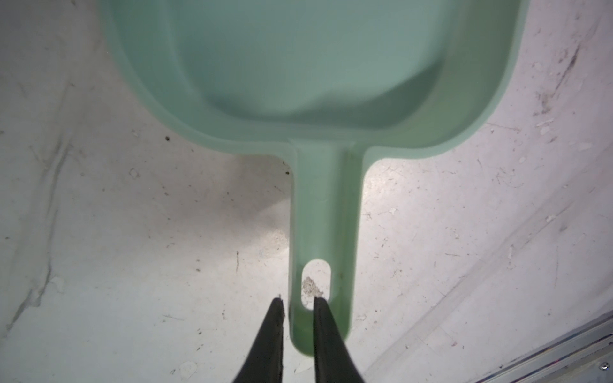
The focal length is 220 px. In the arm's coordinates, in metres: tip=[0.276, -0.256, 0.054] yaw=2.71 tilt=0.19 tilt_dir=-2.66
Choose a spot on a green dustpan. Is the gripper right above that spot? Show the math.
Green dustpan: at (333, 85)
Where the gripper would land: (299, 313)
Offset right in the image ≈ 0.021 m
Offset up in the image ≈ 0.090 m
Image right, in the arm's axes = (cos(yaw), sin(yaw)) = (cos(2.71), sin(2.71)) = (-0.908, 0.418)
Image up, in the arm's axes = (-sin(yaw), cos(yaw)) = (-0.418, -0.908)
Move = offset right * image right + offset up * image up = 0.021 * (-0.908, 0.418) + 0.090 * (-0.418, -0.908) = (-0.057, -0.073) m
New position = tip + move = (0.276, -0.256) + (-0.057, -0.073) = (0.219, -0.329) m
Length of the move = sqrt((-0.057)^2 + (-0.073)^2) = 0.093 m
Lined up (within 0.02 m)? 0.093 >= 0.02, so no
